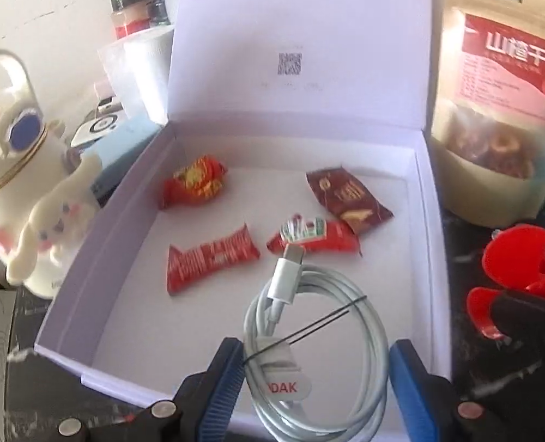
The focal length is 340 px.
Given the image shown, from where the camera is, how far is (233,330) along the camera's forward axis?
0.681 feet

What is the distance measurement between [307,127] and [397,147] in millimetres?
76

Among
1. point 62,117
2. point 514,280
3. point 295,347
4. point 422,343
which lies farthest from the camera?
point 62,117

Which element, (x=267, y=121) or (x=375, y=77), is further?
(x=267, y=121)

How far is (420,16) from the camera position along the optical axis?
217mm

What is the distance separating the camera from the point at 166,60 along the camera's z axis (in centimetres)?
29.1

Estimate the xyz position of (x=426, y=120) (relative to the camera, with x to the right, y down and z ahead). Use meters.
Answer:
(0.120, -0.084, 0.240)

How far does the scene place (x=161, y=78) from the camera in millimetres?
305

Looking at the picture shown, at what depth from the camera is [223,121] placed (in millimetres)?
283

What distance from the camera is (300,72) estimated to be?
0.254 m

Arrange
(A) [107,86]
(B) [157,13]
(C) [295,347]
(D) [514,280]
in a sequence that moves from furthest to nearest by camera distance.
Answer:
(A) [107,86]
(B) [157,13]
(C) [295,347]
(D) [514,280]

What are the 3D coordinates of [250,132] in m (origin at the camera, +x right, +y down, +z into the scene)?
(-0.020, -0.077, 0.286)

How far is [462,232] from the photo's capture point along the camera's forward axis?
242mm

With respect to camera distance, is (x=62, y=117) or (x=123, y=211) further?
(x=62, y=117)

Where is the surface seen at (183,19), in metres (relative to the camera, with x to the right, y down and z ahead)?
(-0.088, -0.188, 0.264)

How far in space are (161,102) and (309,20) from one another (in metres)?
0.174

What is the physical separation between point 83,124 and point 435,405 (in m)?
0.502

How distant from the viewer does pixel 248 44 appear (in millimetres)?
257

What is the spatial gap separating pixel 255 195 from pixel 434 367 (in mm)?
200

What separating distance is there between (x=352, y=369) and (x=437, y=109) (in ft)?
0.649

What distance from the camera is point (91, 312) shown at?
0.668ft

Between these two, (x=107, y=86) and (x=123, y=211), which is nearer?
(x=123, y=211)

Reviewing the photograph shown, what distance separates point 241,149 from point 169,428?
0.259 metres
